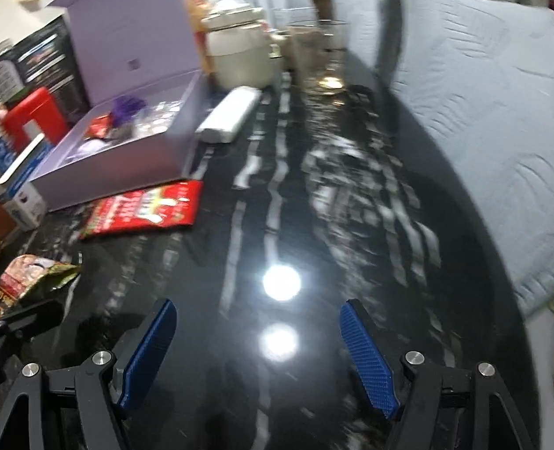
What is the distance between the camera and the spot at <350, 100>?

0.34 m

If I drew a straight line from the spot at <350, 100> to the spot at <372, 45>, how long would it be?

0.25 m

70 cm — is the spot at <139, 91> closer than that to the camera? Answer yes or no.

yes

